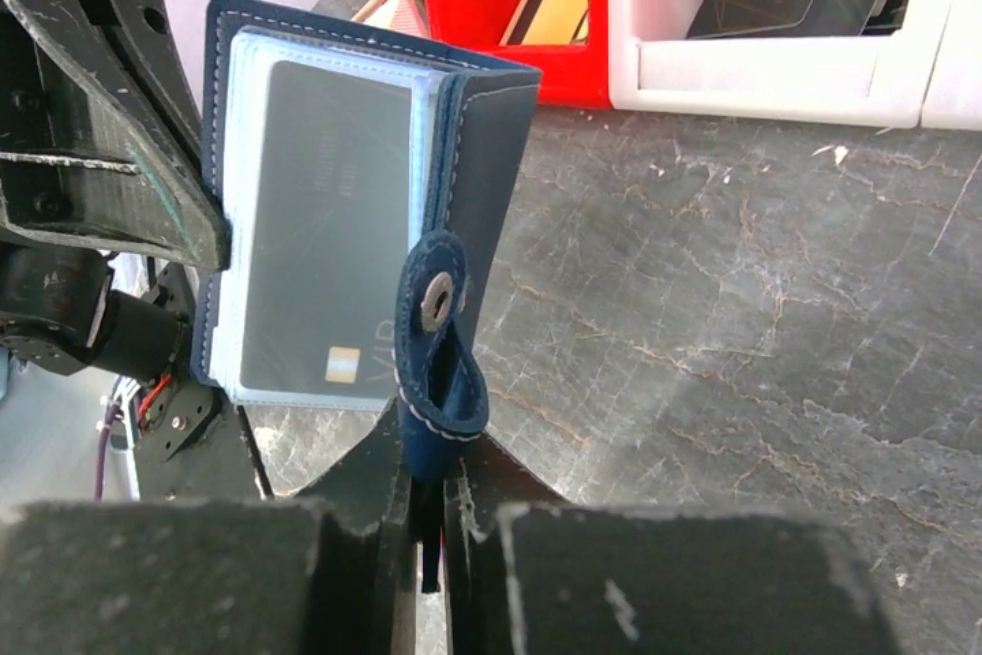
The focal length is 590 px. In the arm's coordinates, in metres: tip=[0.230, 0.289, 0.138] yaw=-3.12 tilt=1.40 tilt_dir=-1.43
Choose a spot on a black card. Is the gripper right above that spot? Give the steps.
Black card: at (329, 244)
Where the gripper would land: (612, 486)
Gap right in the image ≈ -0.011 m
Gap up in the image ≈ 0.034 m
Image right, in the arm's axes = (cos(yaw), sin(yaw)) = (cos(-3.12), sin(-3.12)) = (-1.000, -0.022)
Image up, in the arm's axes = (-sin(yaw), cos(yaw)) = (0.022, -1.000)
Move = gap right × image right + gap up × image up = -0.011 × (-1.000, -0.022) + 0.034 × (0.022, -1.000) = (0.012, -0.034) m
Target = tip + move = (0.230, 0.289) + (0.012, -0.034) = (0.242, 0.255) m
Length of the move = √(0.012² + (-0.034)²) = 0.036 m
Lined up (within 0.02 m)? 0.036 ≥ 0.02, so no
